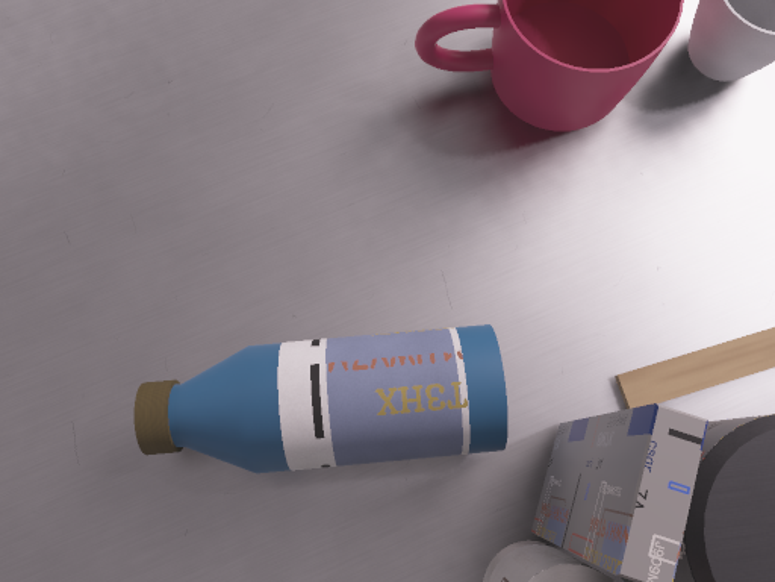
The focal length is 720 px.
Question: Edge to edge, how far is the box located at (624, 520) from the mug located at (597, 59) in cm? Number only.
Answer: 14

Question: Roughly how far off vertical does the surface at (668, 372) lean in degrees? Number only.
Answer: 90

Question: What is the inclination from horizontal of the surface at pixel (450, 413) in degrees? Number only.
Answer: 23

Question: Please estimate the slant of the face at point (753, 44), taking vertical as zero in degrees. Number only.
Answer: 4

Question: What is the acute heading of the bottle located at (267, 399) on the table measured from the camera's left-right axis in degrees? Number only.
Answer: 5

